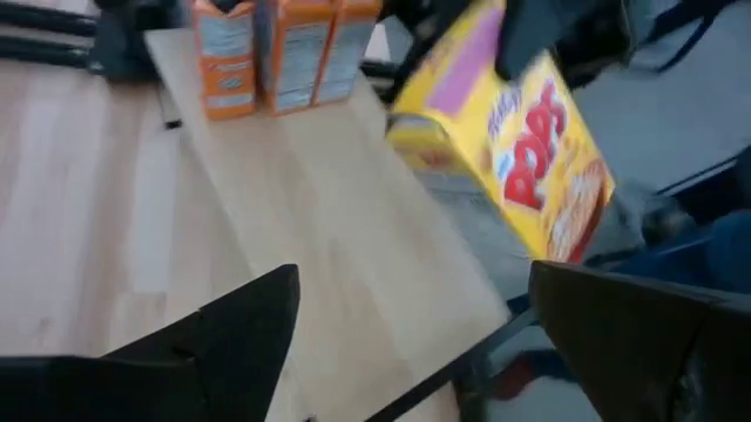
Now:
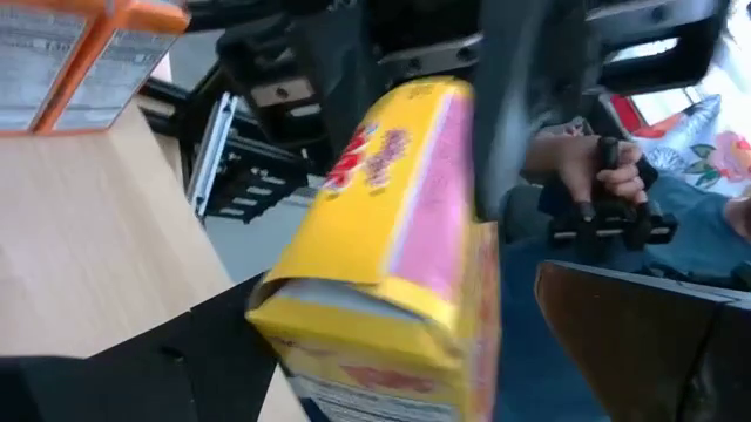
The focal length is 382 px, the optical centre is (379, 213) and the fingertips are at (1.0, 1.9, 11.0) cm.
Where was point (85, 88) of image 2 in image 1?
[330, 68]
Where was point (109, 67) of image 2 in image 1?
[341, 50]
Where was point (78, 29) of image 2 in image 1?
[322, 31]
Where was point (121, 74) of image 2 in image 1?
[347, 54]
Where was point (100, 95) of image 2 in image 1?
[338, 72]
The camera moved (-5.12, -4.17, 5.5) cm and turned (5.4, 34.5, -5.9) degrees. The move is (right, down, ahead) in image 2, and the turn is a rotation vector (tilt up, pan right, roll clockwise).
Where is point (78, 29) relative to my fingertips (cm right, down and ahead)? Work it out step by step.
Same point in image 1: (322, 31)
Lens distortion: small
With the camera's turn undone = (322, 31) rotated by (-5.4, -34.5, 5.9) degrees = (62, 5)
Disparity in y = 5 − 29 = -24 px
Pixels from centre = 5 − 213 = -208 px
Depth = (focal length × move down − pixels from centre × move ahead) / disparity = (382 × (-4.17) − (-208) × 5.5) / (-24) = (-1592.94 − (-1144)) / (-24) = -448.94 / (-24) = 18.7 cm
Right of the camera ≈ -15.0 cm
Down from the camera ≈ -9.2 cm
From the fingertips = (right, down, depth) − fingertips = (-15.0, -9.2, 18.7) − (1.0, 1.9, 11.0) = (-16.0, -11.1, 7.7) cm
Is that point where the fingertips would close? no
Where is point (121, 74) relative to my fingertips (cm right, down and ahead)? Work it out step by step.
Same point in image 1: (347, 54)
Lens distortion: small
With the camera's turn undone = (347, 54) rotated by (-5.4, -34.5, 5.9) degrees = (96, 44)
Disparity in y = 44 − 74 = -30 px
Pixels from centre = 44 − 213 = -169 px
Depth = (focal length × move down − pixels from centre × move ahead) / disparity = (382 × (-4.17) − (-169) × 5.5) / (-30) = (-1592.94 − (-929.5)) / (-30) = -663.44 / (-30) = 22.1 cm
Right of the camera ≈ -15.2 cm
Down from the camera ≈ -8.2 cm
From the fingertips = (right, down, depth) − fingertips = (-15.2, -8.2, 22.1) − (1.0, 1.9, 11.0) = (-16.2, -10.1, 11.1) cm
Is that point where the fingertips would close? no
